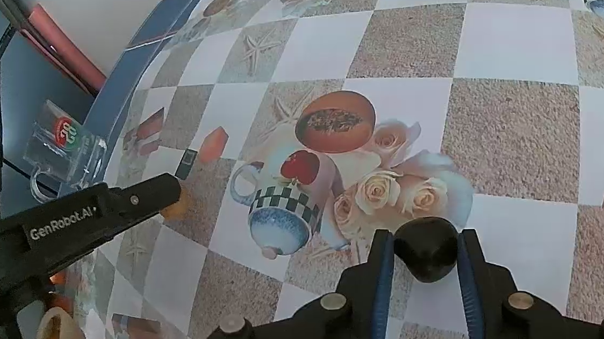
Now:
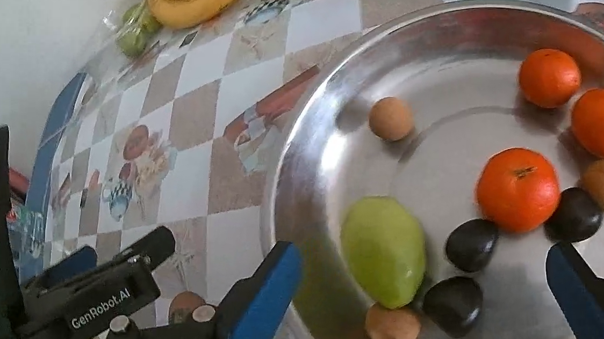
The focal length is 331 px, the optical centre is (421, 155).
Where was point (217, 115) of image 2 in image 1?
[583, 157]
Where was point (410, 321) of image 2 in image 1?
out of view
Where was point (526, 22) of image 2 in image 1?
out of view
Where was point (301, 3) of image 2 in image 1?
out of view
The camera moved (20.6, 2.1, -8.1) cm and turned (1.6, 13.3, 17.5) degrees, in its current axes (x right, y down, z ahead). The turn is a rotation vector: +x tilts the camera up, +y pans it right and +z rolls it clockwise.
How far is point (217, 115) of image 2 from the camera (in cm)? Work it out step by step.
In image 1: (583, 157)
Lens distortion: too large to triangulate
Estimated depth ≈ 23.3 cm
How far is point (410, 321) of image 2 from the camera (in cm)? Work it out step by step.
In image 1: out of view, so can't triangulate
Estimated depth ≈ 13.7 cm
